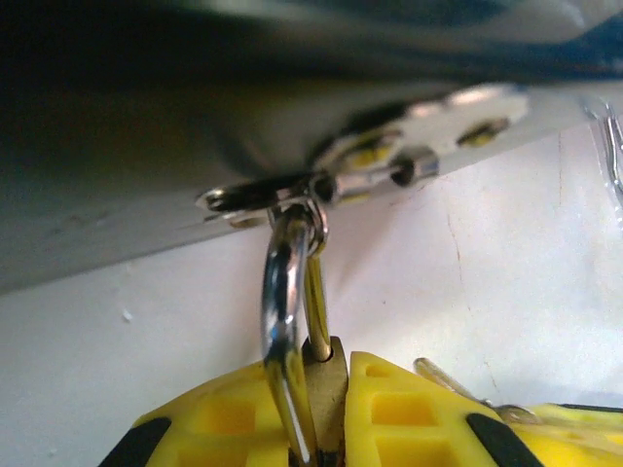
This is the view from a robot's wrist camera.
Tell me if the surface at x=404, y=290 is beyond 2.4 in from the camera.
Yes.
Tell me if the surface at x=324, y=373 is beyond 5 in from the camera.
No.
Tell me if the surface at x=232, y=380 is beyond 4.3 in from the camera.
No.
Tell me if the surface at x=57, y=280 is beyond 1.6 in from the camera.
Yes.
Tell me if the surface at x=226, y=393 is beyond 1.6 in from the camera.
Yes.
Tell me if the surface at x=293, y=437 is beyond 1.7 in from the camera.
Yes.
